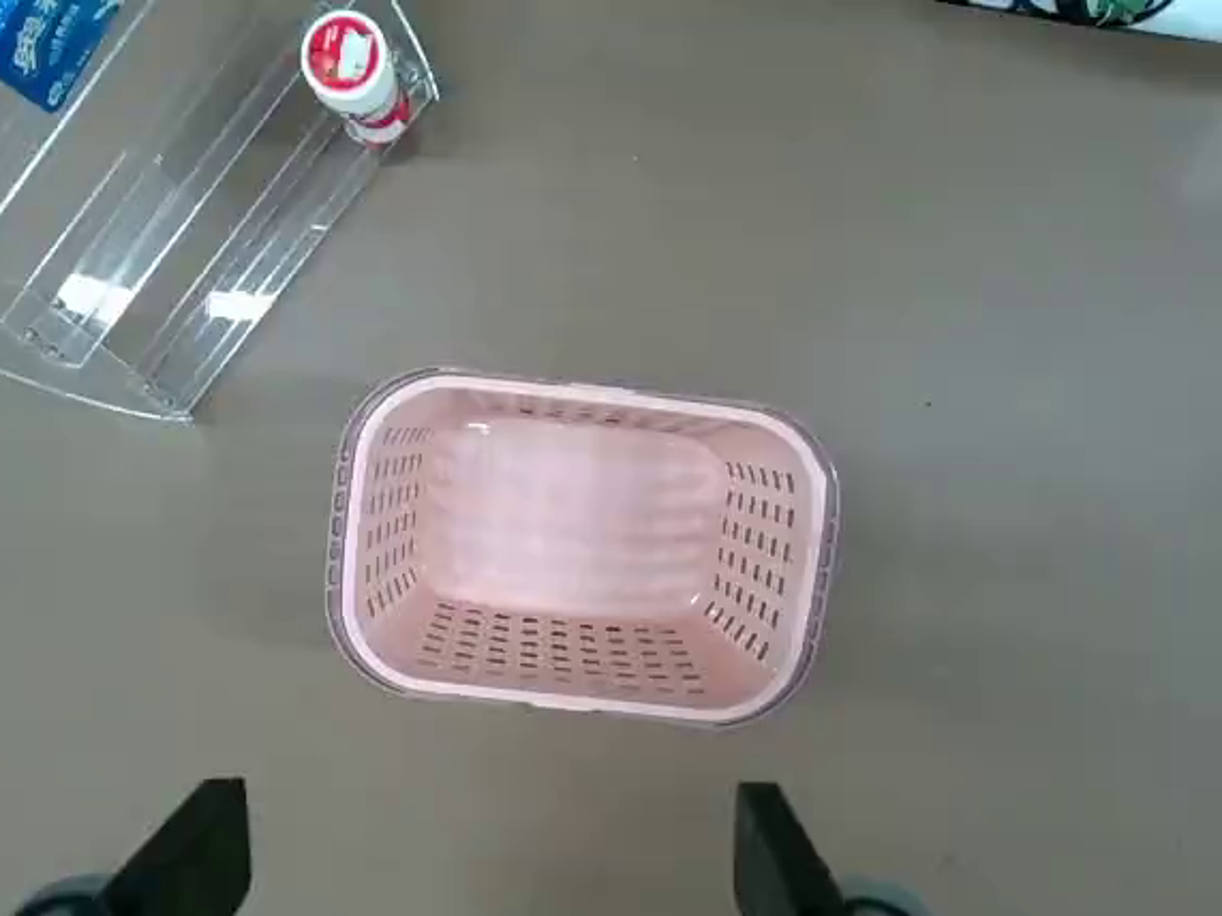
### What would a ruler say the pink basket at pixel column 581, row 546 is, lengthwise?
0.297 m

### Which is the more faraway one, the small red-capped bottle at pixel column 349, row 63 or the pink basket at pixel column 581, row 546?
The pink basket

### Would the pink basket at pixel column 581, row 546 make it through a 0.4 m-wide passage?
Yes

